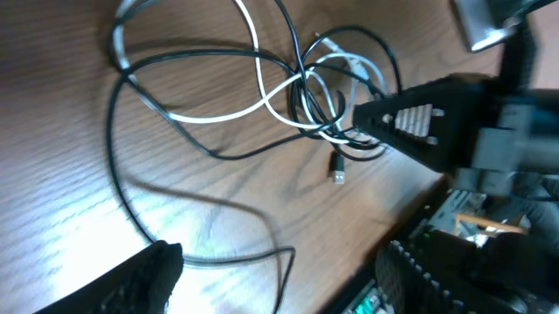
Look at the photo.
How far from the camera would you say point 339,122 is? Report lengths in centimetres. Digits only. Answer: 29.8
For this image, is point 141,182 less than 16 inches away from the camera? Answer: Yep.
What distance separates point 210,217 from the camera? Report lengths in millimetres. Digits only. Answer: 226
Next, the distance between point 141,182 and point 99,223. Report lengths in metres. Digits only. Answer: 0.035
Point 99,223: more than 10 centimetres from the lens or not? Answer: Yep.
